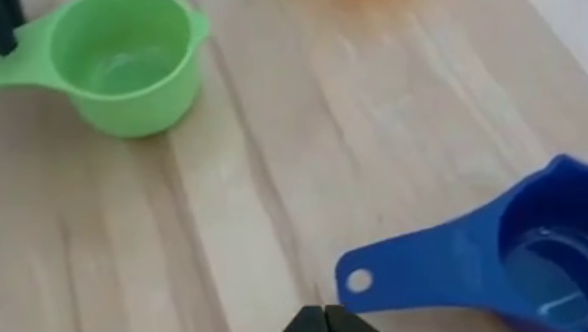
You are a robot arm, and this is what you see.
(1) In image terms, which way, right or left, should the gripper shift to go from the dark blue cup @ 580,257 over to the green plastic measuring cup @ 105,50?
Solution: left
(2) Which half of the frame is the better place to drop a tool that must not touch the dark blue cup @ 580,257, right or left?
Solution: left
